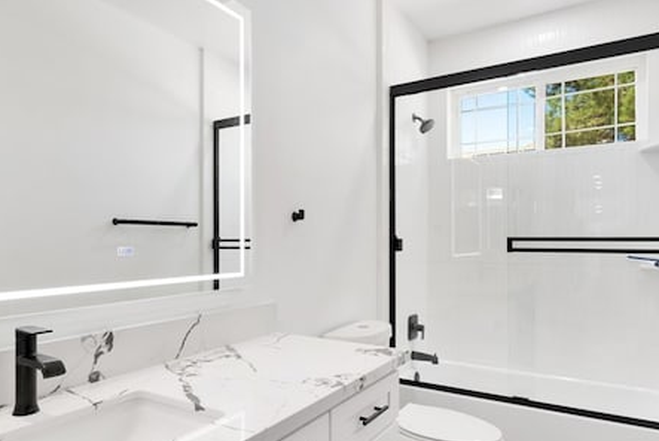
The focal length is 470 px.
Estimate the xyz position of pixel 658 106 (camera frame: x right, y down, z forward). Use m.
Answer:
(1.78, -0.61, 2.68)

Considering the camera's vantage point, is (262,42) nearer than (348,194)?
Yes

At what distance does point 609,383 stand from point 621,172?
1173 millimetres

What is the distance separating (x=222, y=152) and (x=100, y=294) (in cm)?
63

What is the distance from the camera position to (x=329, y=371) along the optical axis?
1164 mm

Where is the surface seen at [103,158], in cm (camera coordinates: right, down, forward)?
(-59, -16, 120)

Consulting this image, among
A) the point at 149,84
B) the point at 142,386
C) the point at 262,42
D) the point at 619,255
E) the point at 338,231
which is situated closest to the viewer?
the point at 142,386

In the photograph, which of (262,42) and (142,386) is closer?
(142,386)

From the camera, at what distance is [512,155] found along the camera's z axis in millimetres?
2944

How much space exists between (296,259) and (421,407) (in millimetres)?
886

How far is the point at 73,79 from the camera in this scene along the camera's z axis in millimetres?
1139

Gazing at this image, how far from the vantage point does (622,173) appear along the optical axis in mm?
2694

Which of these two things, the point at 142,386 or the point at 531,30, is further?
the point at 531,30

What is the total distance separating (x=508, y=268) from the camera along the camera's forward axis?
287 cm

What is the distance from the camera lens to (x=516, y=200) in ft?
9.35

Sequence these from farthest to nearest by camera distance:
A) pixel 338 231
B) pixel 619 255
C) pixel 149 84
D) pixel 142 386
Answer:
pixel 619 255
pixel 338 231
pixel 149 84
pixel 142 386

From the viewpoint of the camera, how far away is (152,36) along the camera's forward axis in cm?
136

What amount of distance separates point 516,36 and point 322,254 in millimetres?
2119

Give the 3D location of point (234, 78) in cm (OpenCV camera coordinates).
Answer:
(-33, -48, 162)

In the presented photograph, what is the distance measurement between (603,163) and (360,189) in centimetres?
142

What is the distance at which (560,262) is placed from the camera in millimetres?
2761

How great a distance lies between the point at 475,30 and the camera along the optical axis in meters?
3.29

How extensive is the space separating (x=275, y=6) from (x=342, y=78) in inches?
22.2
